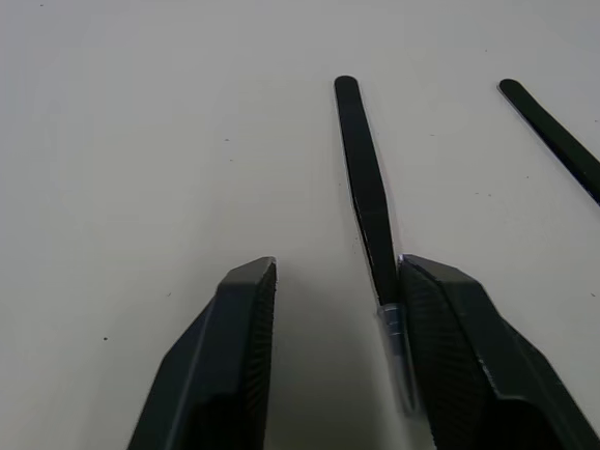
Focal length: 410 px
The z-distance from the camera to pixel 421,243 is 103 millimeters.
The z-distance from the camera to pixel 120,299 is 96 millimeters.
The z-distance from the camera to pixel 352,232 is 106 millimeters.
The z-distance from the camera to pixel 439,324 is 73 millimeters.
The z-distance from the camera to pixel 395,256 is 100 millimeters.
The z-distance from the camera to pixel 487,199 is 113 millimeters.
